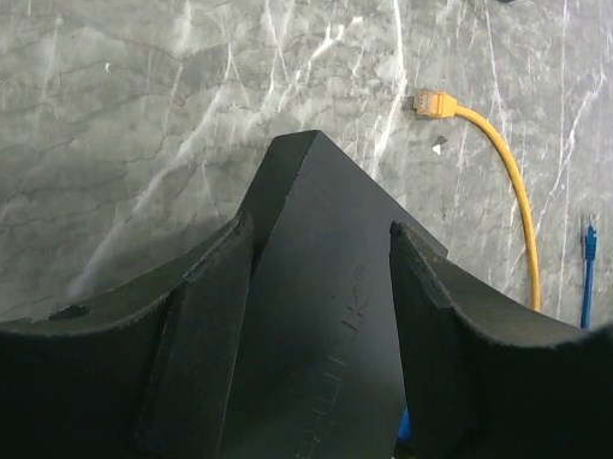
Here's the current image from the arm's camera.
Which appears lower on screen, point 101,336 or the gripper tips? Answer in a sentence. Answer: In the camera image, point 101,336 appears lower than the gripper tips.
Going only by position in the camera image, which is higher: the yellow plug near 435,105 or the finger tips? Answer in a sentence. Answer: In the camera image, the yellow plug near 435,105 appears higher than the finger tips.
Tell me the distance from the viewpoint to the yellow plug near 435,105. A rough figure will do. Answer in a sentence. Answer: The image puts the yellow plug near 435,105 at a depth of 251 millimetres.
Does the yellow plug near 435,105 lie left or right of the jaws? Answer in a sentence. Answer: To grasp the yellow plug near 435,105, the jaws have to slide right.
